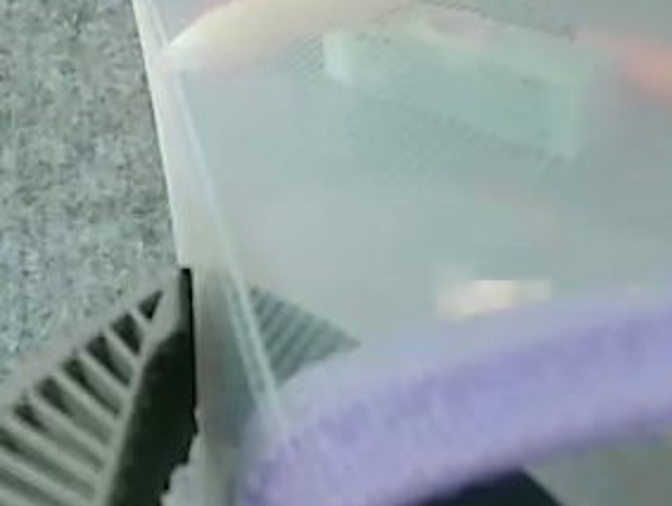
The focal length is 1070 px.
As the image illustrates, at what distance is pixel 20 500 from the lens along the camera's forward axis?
0.294 feet

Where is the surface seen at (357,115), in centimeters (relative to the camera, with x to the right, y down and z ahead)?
(0.5, -2.9, 22.3)

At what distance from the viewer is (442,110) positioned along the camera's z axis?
8.90 inches

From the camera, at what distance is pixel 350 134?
219 millimetres

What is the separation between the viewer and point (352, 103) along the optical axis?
0.225 metres

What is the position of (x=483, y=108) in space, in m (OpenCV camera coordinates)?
(0.031, -0.031, 0.228)

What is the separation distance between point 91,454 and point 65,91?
0.629 feet

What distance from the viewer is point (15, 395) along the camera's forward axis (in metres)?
0.104

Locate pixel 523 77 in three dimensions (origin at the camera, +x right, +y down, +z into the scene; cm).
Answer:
(4.1, -3.9, 23.5)

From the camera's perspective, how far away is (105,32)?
0.894 feet

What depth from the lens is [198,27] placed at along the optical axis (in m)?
0.240

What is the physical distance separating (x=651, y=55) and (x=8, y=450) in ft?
0.620

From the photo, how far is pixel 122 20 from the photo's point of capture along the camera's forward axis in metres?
0.273

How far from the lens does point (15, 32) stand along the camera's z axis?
0.273 metres
